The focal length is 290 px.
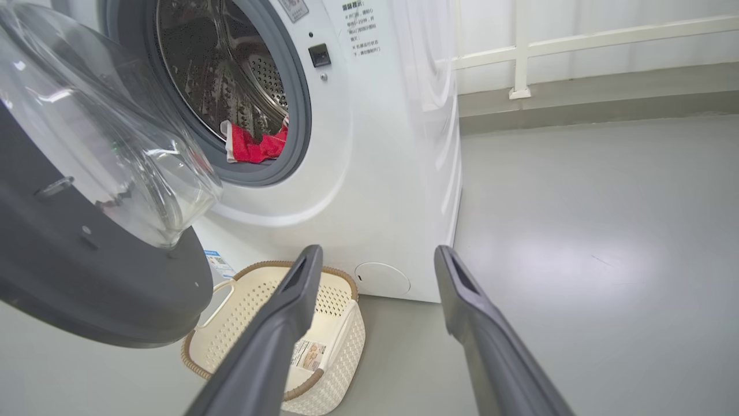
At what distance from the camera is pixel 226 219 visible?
580 millimetres

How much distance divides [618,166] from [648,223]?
24.0 centimetres

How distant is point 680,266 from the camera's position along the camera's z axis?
1.656ft

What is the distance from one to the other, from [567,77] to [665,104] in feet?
1.235

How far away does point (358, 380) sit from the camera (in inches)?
20.23

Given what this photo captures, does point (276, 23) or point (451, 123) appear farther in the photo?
point (451, 123)

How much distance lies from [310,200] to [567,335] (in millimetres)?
497

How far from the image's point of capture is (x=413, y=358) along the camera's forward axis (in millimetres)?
519

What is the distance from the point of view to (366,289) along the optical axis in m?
0.599

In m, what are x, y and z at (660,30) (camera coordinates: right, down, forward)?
(0.949, -0.652, 0.849)

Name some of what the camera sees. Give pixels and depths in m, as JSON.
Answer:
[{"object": "basket", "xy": [340, 341], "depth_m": 0.414}]

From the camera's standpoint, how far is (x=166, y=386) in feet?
1.994

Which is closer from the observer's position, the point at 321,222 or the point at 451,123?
the point at 321,222

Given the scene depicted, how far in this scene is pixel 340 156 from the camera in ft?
1.334

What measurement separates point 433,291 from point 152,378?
661 millimetres

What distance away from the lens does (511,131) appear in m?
1.054

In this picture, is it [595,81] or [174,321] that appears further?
[595,81]

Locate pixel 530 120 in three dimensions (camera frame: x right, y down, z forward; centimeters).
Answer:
(58.8, -40.1, 101.5)
